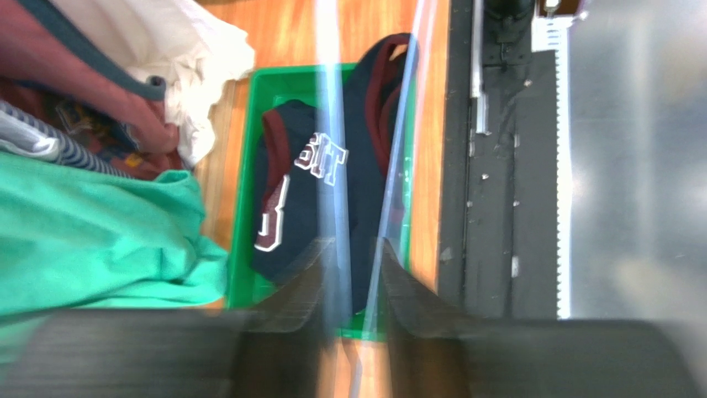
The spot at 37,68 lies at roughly 33.8 cm from the camera.
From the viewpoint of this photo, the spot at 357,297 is 44.8 cm away.
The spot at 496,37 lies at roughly 53.2 cm from the camera.
